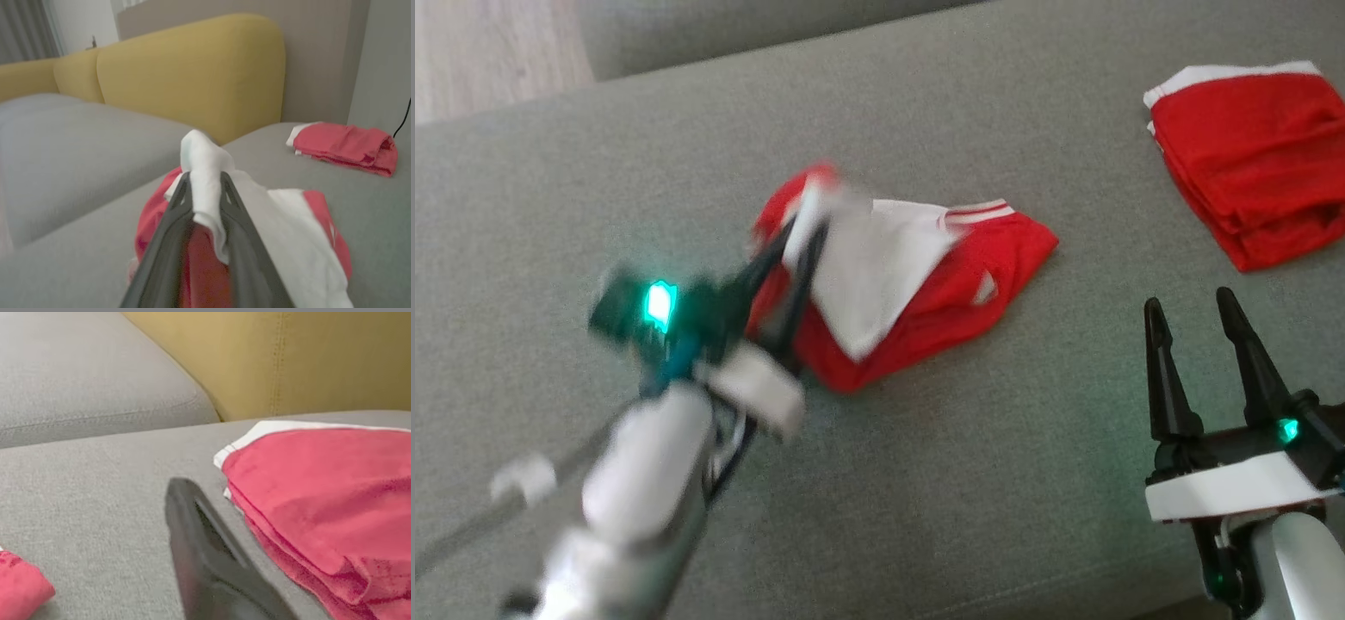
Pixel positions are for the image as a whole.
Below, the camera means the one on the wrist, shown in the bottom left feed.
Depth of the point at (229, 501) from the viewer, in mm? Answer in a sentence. The range from the camera to the point at (229, 501) is 354 millimeters.
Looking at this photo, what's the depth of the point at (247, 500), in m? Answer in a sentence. The point at (247, 500) sits 0.327 meters from the camera.
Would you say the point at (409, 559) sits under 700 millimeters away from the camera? Yes.
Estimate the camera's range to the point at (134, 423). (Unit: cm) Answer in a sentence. The point at (134, 423) sits 63.2 centimeters from the camera.
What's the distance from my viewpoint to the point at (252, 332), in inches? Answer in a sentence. From the lens, the point at (252, 332) is about 25.1 inches away.
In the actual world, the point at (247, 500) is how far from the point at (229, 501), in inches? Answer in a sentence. The vector from the point at (247, 500) to the point at (229, 501) has a length of 1.1 inches.
